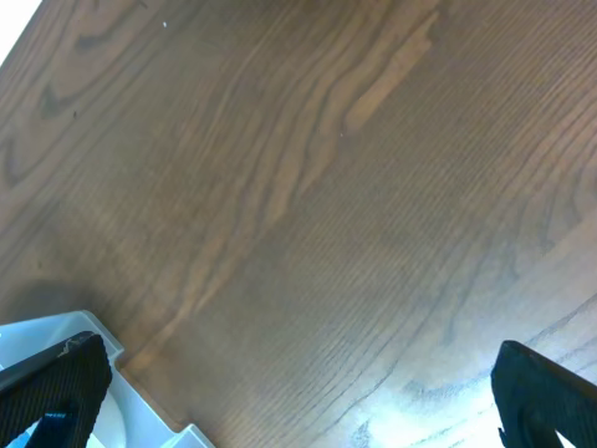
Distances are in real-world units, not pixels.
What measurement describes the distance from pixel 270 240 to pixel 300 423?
17.2cm

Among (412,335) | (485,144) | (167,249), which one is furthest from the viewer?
(167,249)

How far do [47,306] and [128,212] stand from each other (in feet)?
0.49

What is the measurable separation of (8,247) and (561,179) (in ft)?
1.82

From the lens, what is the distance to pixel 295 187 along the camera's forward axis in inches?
14.39

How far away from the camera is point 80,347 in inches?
3.45

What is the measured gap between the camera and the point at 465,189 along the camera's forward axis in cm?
33.0

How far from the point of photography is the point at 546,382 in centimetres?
7.5

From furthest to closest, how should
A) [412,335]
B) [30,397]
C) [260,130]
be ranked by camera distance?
1. [260,130]
2. [412,335]
3. [30,397]

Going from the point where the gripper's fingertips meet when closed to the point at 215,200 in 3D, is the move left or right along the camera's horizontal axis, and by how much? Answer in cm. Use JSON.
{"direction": "left", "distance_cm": 7.8}

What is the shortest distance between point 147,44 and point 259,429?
0.39m

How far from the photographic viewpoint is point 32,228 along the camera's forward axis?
0.44 m

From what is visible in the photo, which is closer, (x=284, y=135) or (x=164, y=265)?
(x=284, y=135)

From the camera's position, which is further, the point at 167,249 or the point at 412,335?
the point at 167,249

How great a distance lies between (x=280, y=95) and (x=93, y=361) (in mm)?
312

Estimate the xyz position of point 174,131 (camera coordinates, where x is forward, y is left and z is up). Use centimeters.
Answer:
(39.3, 12.1, 9.1)

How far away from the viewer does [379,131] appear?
345 millimetres

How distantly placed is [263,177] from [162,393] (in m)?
0.24

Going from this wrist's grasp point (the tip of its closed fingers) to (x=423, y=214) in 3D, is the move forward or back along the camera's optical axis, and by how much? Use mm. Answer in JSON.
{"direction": "forward", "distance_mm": 244}

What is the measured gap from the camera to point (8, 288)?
17.90 inches

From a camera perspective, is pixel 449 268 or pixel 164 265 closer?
pixel 449 268

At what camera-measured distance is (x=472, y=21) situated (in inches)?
12.73

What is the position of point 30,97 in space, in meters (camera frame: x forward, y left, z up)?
(0.435, 0.294, 0.139)

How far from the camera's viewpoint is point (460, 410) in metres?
0.34

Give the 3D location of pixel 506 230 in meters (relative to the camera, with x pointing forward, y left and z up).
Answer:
(0.324, -0.167, -0.005)

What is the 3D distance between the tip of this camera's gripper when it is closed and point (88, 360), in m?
0.05

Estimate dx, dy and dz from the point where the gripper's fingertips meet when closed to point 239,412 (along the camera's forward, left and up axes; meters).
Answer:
(0.295, 0.056, -0.148)
